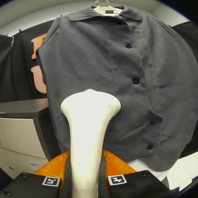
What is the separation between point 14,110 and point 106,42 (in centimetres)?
34.0

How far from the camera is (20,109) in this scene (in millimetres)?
240

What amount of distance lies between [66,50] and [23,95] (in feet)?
3.274

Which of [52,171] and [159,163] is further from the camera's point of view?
[159,163]

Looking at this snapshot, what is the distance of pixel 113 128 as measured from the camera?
0.722ft

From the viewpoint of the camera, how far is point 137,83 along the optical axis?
213 mm

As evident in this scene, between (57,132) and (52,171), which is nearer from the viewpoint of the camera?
(52,171)

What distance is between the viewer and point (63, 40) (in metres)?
0.222

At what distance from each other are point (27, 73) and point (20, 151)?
960mm

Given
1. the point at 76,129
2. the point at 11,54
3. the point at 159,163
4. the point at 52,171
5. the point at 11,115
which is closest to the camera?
the point at 52,171

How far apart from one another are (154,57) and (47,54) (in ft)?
0.842

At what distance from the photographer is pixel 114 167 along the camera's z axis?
0.274ft

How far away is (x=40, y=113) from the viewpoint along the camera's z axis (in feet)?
0.707

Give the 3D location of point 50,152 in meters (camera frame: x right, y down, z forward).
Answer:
(-0.134, 0.173, 0.232)

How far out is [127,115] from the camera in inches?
8.42

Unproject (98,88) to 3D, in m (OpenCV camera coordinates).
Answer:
(0.000, -0.025, 0.219)

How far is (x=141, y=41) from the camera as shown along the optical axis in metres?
0.210

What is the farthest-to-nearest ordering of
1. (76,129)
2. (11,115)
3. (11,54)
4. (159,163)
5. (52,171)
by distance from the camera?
1. (11,54)
2. (11,115)
3. (159,163)
4. (76,129)
5. (52,171)

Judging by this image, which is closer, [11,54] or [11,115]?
[11,115]

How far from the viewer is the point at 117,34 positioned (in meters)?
0.213

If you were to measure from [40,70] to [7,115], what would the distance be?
788 mm

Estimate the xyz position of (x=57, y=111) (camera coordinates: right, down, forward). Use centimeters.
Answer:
(-9.0, 3.2, 21.3)

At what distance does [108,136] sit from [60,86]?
0.169 m
